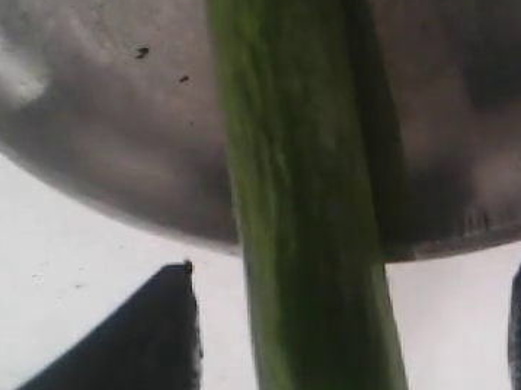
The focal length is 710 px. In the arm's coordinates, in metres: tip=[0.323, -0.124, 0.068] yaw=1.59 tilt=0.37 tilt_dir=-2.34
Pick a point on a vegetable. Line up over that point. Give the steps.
Vegetable: pixel (304, 173)
Spot straight below the gripper: (405, 241)
Gap right in the image ≈ -0.019 m
Gap up in the image ≈ 0.018 m
Image right, in the arm's axes = (cos(yaw), sin(yaw)) = (cos(1.59), sin(1.59)) = (-0.019, 1.000)
Image up, in the arm's axes = (-sin(yaw), cos(yaw)) = (-1.000, -0.019)
Move = gap right × image right + gap up × image up = -0.019 × (-0.019, 1.000) + 0.018 × (-1.000, -0.019) = (-0.018, -0.019) m
Goal = tip + move = (0.323, -0.124) + (-0.018, -0.019) = (0.305, -0.143) m
Distance to move = √((-0.018)² + (-0.019)²) = 0.026 m
Already lined up (within 0.02 m)? 0.026 ≥ 0.02, so no
